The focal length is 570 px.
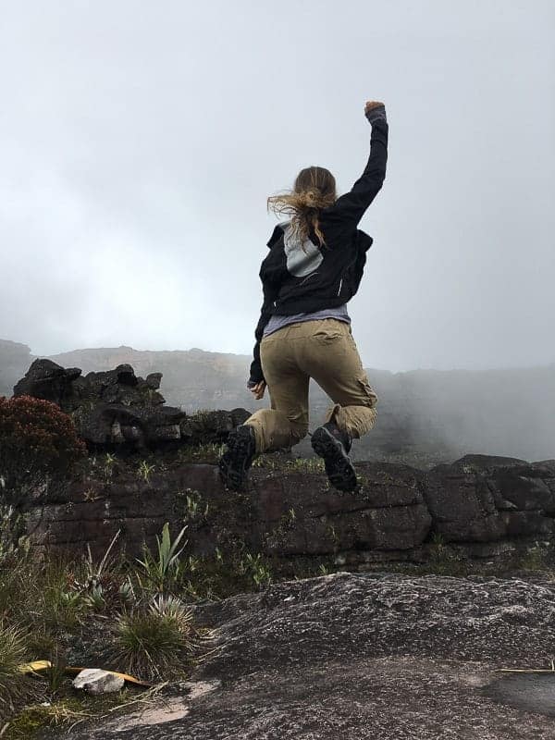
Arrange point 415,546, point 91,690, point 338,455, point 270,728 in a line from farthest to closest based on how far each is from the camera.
1. point 415,546
2. point 338,455
3. point 91,690
4. point 270,728

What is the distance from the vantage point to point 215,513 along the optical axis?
13.1m

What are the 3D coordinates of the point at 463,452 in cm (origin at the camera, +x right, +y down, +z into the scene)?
(2028, 901, 6228)

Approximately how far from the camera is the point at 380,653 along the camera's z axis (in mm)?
3020

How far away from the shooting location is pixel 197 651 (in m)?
3.52

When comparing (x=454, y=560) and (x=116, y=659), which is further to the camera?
(x=454, y=560)

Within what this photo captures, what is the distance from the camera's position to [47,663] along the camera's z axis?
10.4 feet

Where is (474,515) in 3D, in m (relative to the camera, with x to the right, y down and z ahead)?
(5.25, 3.89, 15.30)

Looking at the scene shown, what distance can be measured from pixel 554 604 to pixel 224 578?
345 inches

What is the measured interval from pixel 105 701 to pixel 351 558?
11.1 meters

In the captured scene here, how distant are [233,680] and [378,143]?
3.51m

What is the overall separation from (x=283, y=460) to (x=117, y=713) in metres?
12.6

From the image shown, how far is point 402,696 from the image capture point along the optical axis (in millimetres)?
2275

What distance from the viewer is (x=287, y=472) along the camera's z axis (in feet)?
45.8

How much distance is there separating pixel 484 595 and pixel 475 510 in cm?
1255

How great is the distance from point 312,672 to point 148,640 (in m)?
1.07

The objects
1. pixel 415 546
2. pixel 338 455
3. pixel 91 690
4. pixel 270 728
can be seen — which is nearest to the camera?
pixel 270 728

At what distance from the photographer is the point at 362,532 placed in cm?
1352

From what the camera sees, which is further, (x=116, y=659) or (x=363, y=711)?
(x=116, y=659)

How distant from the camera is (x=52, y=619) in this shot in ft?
12.8

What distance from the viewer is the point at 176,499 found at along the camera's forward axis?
13281 mm

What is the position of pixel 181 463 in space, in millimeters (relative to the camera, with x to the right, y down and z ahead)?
(-2422, 2375, 14477)
